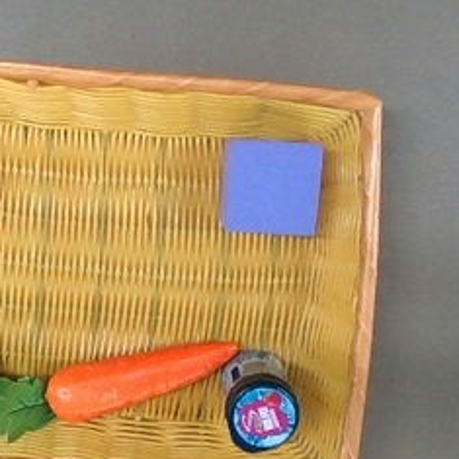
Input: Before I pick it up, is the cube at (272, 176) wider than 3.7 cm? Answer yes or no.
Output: yes
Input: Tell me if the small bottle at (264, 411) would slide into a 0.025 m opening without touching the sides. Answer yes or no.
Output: no
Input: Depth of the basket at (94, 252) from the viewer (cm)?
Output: 56.8 cm
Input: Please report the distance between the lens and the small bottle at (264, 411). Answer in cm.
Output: 49.1 cm
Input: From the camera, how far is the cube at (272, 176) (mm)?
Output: 496 mm
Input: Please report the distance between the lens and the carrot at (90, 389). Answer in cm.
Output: 54.5 cm
